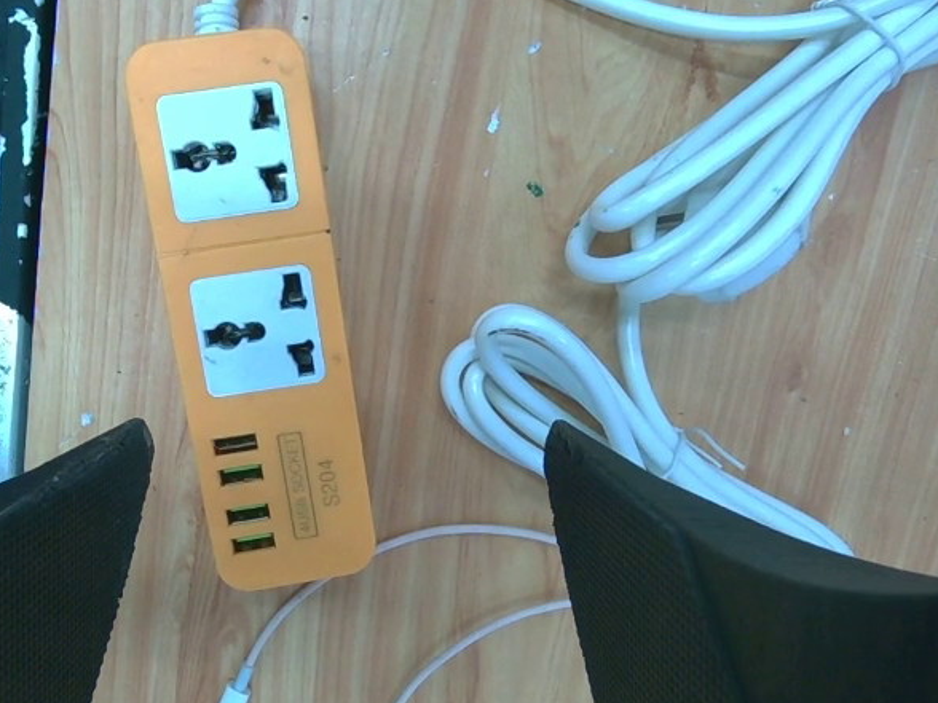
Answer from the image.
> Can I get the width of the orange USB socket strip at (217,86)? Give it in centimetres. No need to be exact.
5 cm
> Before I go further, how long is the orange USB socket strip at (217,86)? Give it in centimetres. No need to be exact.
16 cm
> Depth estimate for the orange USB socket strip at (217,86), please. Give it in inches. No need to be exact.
7 in
